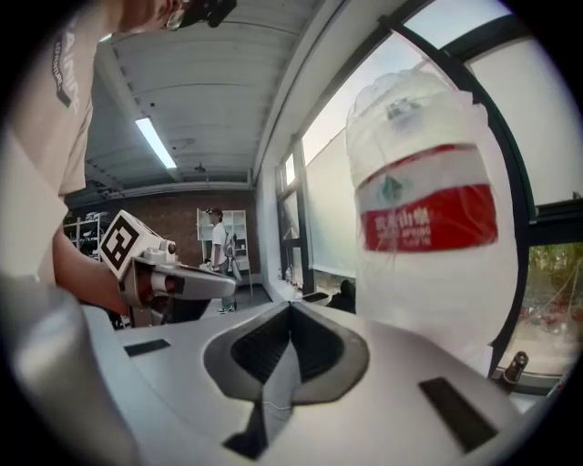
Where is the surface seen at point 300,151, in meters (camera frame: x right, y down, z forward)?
(0.097, -1.158, 1.739)

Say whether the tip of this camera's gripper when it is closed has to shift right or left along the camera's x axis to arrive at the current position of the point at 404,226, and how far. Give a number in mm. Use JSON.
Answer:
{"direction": "right", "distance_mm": 120}

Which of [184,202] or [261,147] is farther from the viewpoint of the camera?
[184,202]

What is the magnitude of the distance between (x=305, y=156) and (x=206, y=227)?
255.2 centimetres

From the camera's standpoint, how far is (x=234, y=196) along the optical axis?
127.42 inches

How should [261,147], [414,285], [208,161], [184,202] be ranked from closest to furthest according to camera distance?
[414,285]
[261,147]
[208,161]
[184,202]

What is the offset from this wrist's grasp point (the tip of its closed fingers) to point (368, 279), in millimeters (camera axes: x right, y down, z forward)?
(114, 12, 71)

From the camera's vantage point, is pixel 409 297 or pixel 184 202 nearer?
pixel 409 297

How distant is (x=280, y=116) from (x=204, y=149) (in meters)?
1.60

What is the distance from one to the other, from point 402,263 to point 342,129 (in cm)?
137.2

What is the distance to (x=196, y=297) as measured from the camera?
0.14 m

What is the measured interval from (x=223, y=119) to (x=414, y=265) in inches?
97.57

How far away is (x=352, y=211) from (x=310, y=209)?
686 mm

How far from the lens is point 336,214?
3.983ft

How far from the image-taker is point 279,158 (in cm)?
234.7

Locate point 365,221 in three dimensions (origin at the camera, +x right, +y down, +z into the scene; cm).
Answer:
(10.4, -1.9, 18.3)

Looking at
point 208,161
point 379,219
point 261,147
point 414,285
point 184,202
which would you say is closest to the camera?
point 414,285

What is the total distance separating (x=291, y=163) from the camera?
2173 mm

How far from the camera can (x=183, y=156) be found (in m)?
2.02

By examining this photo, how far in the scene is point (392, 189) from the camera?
127 millimetres

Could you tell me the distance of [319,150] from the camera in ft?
4.57

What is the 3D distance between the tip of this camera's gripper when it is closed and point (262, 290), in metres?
3.16

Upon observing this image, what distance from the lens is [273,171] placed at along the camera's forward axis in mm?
2614

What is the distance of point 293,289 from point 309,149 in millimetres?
1933

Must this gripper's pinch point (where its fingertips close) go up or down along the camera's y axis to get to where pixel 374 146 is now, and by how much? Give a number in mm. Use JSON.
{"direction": "up", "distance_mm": 164}

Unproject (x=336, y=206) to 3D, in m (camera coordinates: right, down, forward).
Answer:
(0.395, -0.261, 1.208)

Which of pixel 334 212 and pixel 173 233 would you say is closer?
pixel 334 212
